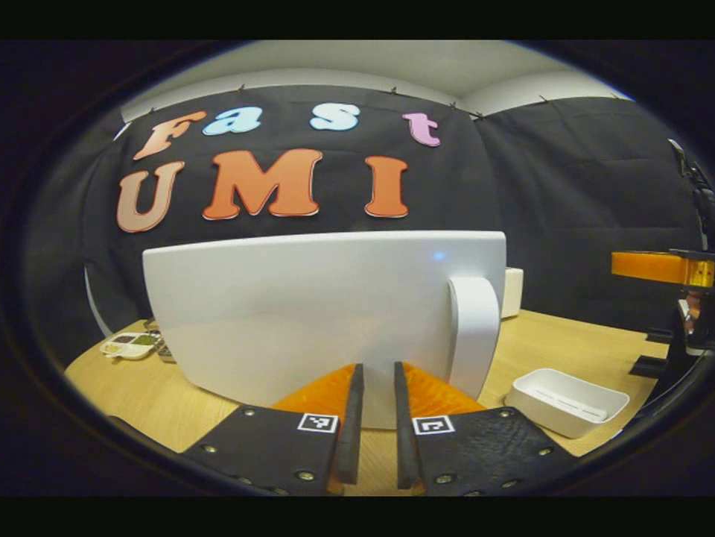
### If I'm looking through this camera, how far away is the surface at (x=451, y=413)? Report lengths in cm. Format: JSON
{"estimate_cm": 7.5}

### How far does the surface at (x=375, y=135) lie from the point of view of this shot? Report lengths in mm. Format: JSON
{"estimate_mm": 864}

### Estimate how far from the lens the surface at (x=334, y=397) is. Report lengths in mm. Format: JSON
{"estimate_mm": 97}

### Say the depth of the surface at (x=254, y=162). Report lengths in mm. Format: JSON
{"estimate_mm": 699}

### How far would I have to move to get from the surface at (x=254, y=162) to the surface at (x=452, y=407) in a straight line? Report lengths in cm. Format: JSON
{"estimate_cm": 88.5}

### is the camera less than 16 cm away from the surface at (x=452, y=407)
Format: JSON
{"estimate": true}

